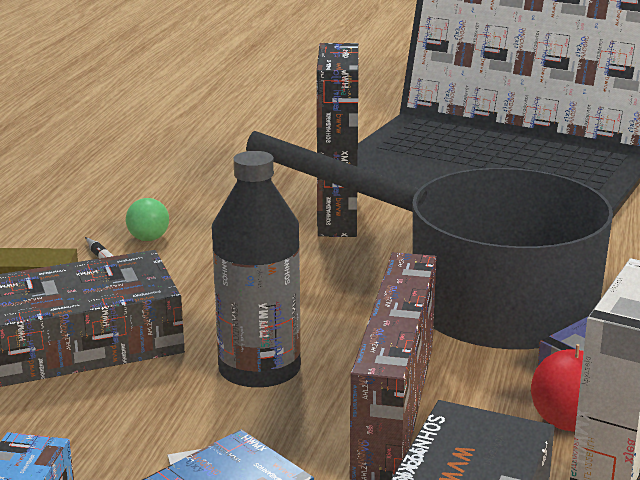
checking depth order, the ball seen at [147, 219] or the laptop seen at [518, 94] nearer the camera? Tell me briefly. Looks like the ball.
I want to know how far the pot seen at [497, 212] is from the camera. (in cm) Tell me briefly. Depth: 110.9 centimeters.
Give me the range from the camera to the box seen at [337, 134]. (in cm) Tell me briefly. Looks like 113.5 centimeters.
